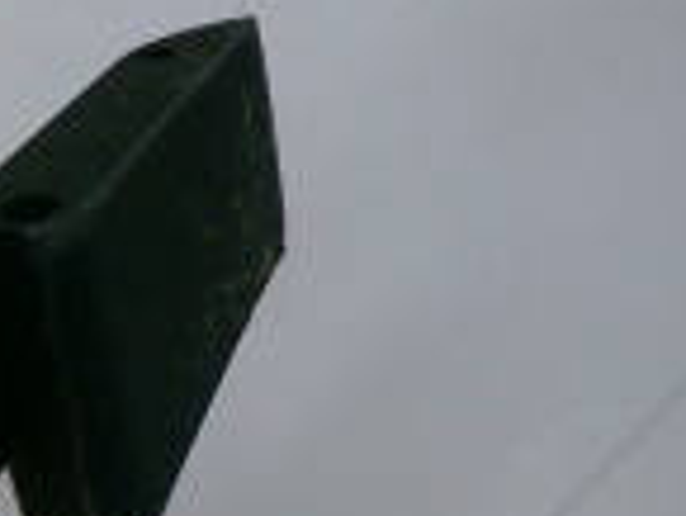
Operator: Range to the spot at pixel (x=21, y=2)? Report lengths in cm. Leave out the unit.
Robot: 42.0
Operator: Estimate the camera's range to the spot at pixel (x=470, y=504). Report lengths in cm. Leave out the unit.
Robot: 27.9
Operator: What is the depth value of the spot at pixel (x=499, y=196)? Report lengths in cm. Leave out the unit.
Robot: 34.8
Operator: At what distance from the camera does the spot at pixel (x=664, y=314) appear? Report lengths in cm. Leave out the unit.
Robot: 31.5
Operator: Please tell me the depth of the spot at pixel (x=461, y=97) as seen from the camera. Report lengths in cm. Leave out the unit.
Robot: 37.9
Operator: Farther one, the spot at pixel (x=612, y=499) or the spot at pixel (x=305, y=215)?
Robot: spot at pixel (x=305, y=215)
